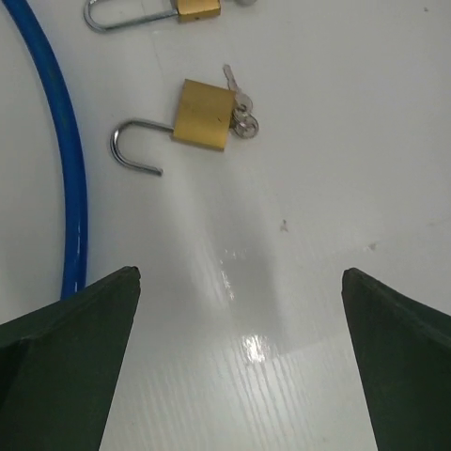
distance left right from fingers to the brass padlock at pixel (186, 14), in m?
left by 0.033
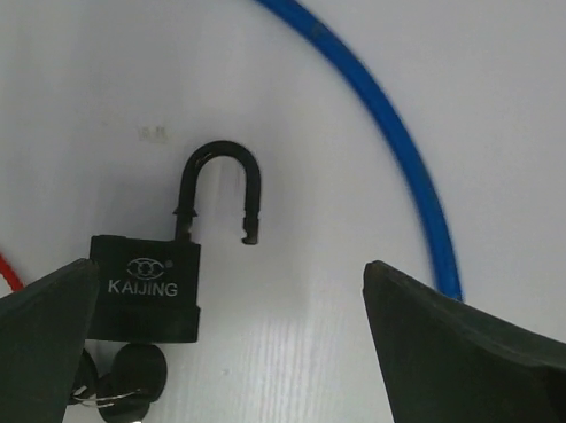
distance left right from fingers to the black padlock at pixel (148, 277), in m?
left by 0.037
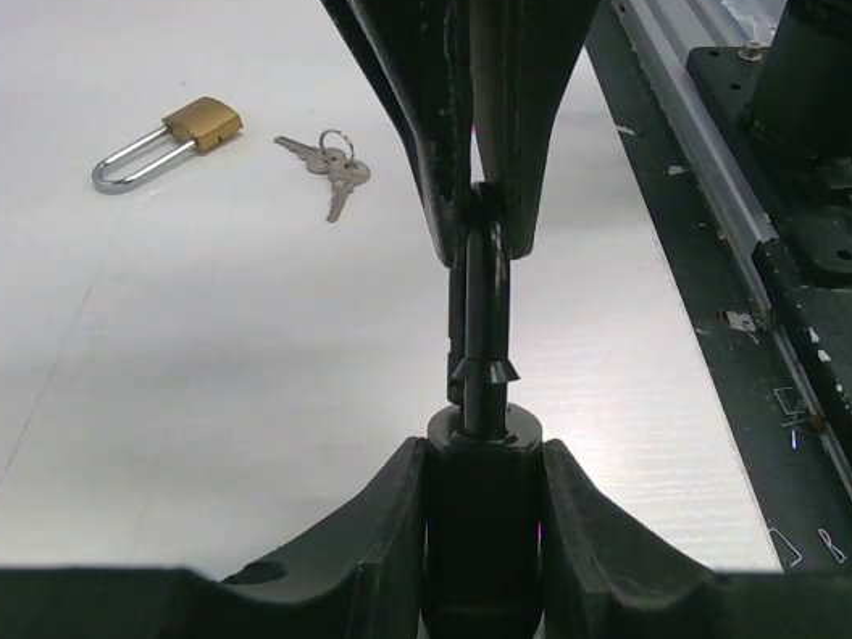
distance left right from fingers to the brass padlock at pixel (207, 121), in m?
left by 0.141
